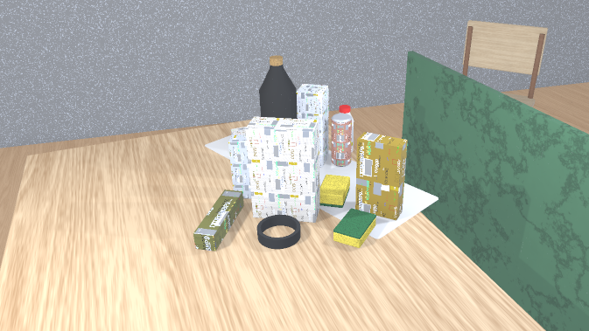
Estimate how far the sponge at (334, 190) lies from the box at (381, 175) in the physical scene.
The real-world distance between the box at (381, 175) and the sponge at (334, 190) is approximately 135 millimetres.
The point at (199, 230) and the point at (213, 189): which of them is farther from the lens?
Between the point at (199, 230) and the point at (213, 189), the object deeper in the scene is the point at (213, 189).
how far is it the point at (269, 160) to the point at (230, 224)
The vector from the point at (269, 160) to the point at (230, 224) has a length of 169 millimetres.
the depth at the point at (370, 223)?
The image puts the point at (370, 223) at a depth of 1065 millimetres.
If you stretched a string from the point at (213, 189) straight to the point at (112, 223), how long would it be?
Measured point to point, the point at (213, 189) and the point at (112, 223) are 244 millimetres apart.
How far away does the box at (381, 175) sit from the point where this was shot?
The distance between the camera and the box at (381, 175) comes out to 1085 millimetres.
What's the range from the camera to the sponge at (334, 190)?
From the look of it, the sponge at (334, 190) is 1176 millimetres from the camera.
